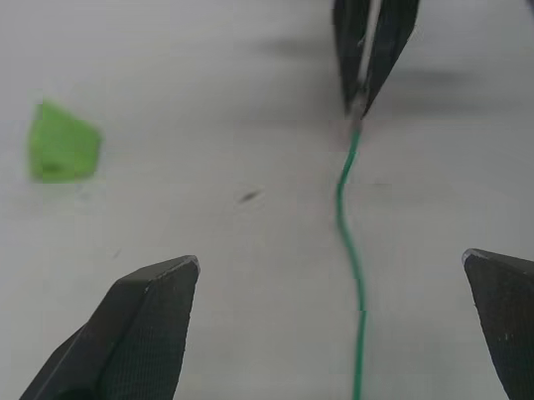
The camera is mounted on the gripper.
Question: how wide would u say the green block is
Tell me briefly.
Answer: Side to side, the width of the green block is about 3.2 cm.

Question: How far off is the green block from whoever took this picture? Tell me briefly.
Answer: The estimated depth of the green block from the camera is 18.4 cm.

